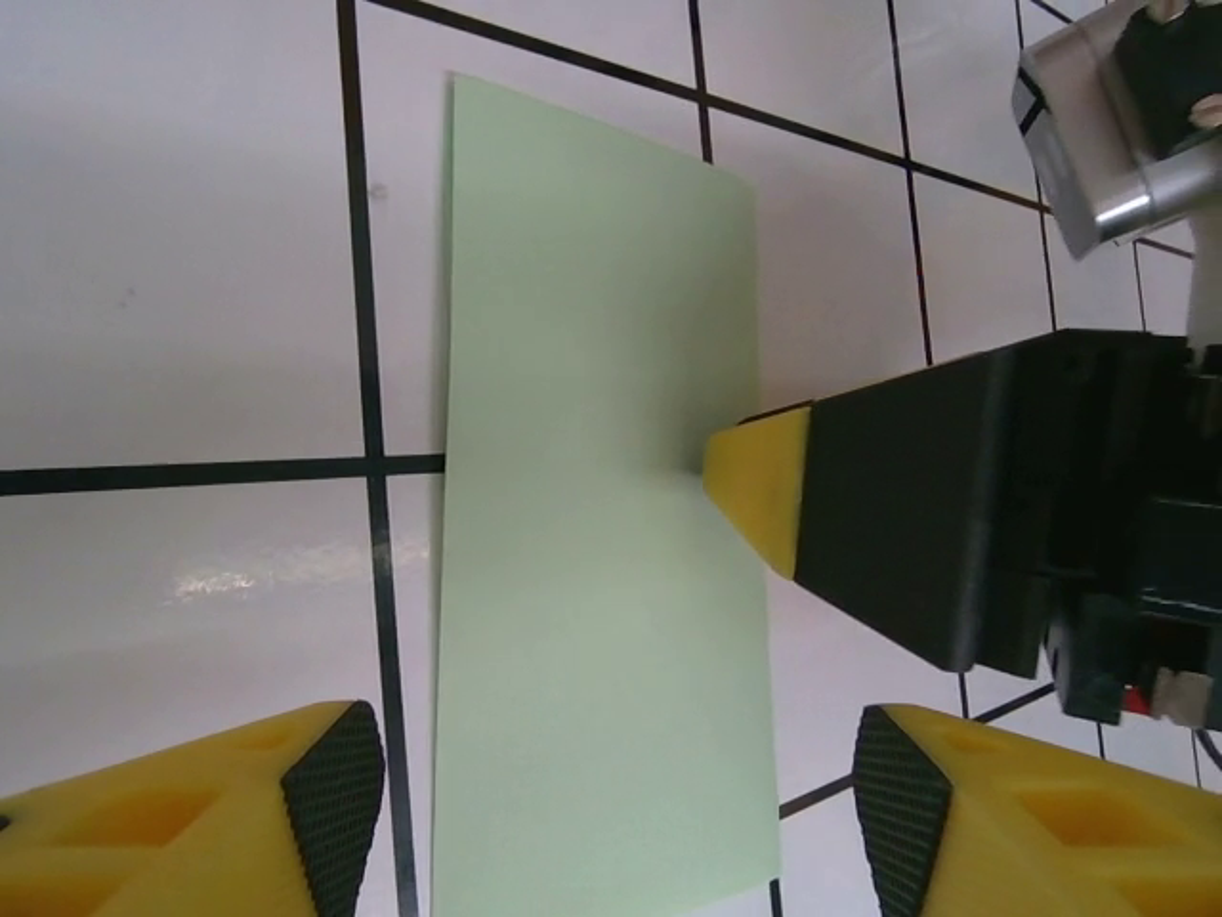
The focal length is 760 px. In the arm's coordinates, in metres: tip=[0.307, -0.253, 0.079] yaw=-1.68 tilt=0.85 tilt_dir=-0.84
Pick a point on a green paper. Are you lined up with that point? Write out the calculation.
Green paper: at (608, 774)
Spot straight below the gripper: (403, 672)
Error right in the image ~ 0.050 m
Error up in the image ~ -0.028 m
Image right, in the arm's axes = (cos(yaw), sin(yaw)) = (cos(-1.68), sin(-1.68)) = (-0.109, -0.994)
Image up, in the arm's axes = (-sin(yaw), cos(yaw)) = (0.994, -0.109)
Move = error right * image right + error up * image up = 0.050 * (-0.109, -0.994) + (-0.028) * (0.994, -0.109) = (-0.033, -0.047) m
Target = tip + move = (0.307, -0.253) + (-0.033, -0.047) = (0.274, -0.300) m
Length of the move = sqrt((-0.033)**2 + (-0.047)**2) = 0.057 m
Lined up (within 0.02 m)? 0.057 >= 0.02, so no
